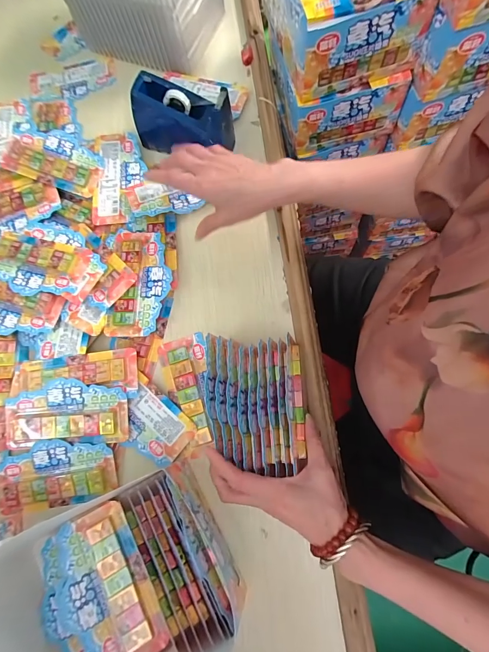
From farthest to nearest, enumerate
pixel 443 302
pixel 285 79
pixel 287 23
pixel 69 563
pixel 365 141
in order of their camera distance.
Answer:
1. pixel 365 141
2. pixel 285 79
3. pixel 287 23
4. pixel 69 563
5. pixel 443 302

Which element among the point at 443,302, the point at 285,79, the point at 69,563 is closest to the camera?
the point at 443,302

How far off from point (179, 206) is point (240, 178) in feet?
0.43

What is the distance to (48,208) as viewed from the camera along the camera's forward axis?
0.47 meters

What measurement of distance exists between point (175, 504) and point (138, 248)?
1.009 feet

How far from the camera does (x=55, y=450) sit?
1.276ft

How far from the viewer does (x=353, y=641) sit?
323mm

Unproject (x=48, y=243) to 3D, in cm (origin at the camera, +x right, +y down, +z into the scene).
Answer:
(-26.1, -11.1, 44.1)

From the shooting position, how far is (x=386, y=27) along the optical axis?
373mm

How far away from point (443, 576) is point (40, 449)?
429mm

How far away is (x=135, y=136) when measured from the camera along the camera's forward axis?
1.630 ft

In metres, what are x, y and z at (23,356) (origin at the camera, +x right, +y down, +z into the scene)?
(-0.291, 0.040, 0.434)

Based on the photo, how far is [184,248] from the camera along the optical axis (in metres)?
0.45

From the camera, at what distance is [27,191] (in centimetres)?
47.6

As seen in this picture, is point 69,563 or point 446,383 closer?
point 446,383

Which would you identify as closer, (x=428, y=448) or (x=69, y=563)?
(x=428, y=448)

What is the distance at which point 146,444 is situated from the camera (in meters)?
0.39

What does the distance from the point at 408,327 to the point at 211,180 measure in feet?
0.84

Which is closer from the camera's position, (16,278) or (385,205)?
(385,205)

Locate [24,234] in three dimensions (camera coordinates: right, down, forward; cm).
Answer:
(-30.1, -12.6, 45.3)

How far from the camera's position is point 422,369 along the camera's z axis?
245 mm

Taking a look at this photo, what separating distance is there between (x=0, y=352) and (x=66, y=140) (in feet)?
1.04

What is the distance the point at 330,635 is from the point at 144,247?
20.09 inches
